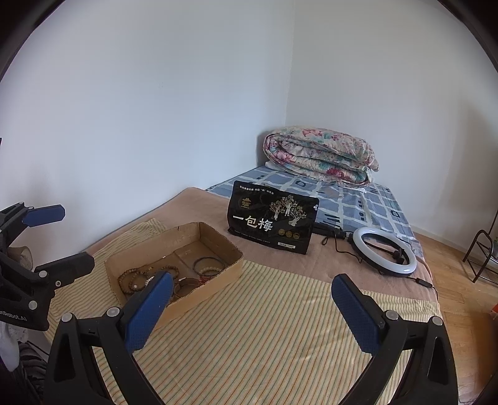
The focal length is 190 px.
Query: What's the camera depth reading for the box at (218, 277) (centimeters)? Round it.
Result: 33 cm.
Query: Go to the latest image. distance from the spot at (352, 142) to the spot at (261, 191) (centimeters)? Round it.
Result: 83 cm.
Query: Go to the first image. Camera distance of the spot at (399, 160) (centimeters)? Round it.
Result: 119 cm.
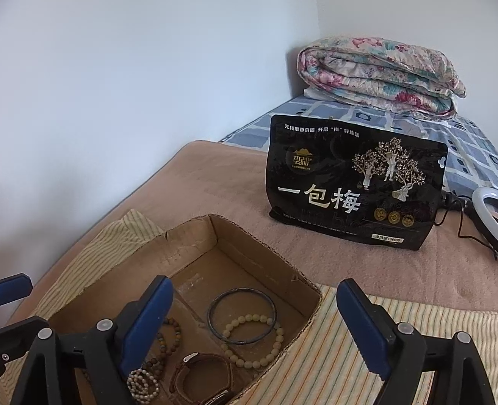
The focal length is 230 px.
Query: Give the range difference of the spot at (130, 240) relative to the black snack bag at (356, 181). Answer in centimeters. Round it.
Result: 6 cm.
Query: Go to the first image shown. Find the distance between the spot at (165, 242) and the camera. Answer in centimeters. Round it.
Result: 42 cm.
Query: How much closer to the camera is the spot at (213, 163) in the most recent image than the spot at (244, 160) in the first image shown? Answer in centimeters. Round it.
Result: 64 cm.
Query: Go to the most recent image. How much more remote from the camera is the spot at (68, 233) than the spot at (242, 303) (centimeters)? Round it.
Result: 11 cm.
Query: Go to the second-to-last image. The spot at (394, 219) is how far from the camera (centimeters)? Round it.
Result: 79 cm.
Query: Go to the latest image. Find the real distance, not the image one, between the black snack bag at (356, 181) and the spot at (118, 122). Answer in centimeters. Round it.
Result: 43 cm.
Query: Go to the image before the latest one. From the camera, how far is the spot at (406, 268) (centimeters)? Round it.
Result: 39 cm.
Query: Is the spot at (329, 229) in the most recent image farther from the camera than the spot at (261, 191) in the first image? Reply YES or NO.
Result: NO.
